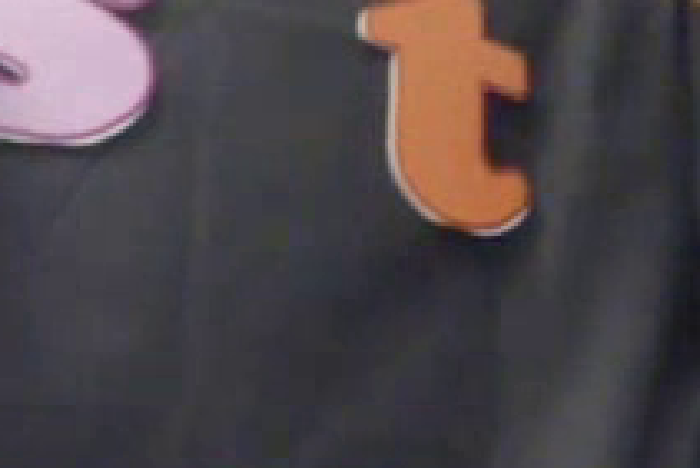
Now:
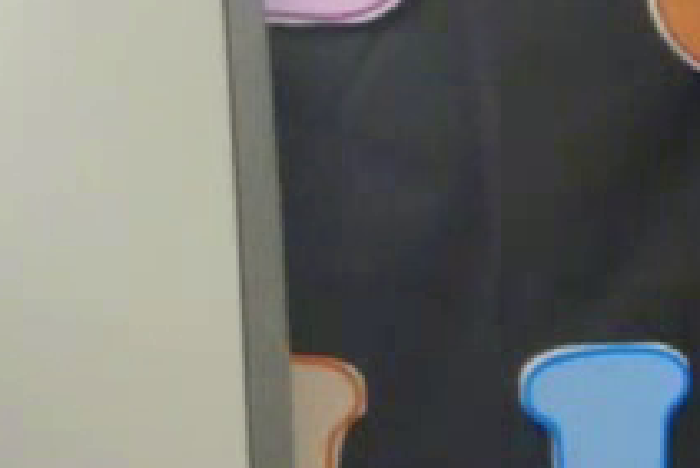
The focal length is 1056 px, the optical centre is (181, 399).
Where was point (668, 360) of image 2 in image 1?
out of view
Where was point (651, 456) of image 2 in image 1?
out of view
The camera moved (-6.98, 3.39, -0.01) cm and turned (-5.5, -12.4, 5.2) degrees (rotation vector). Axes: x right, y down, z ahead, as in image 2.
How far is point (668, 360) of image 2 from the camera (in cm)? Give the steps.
In image 1: out of view, so can't triangulate
Depth: about 79.5 cm
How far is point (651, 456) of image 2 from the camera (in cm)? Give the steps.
In image 1: out of view, so can't triangulate
Depth: about 79.9 cm
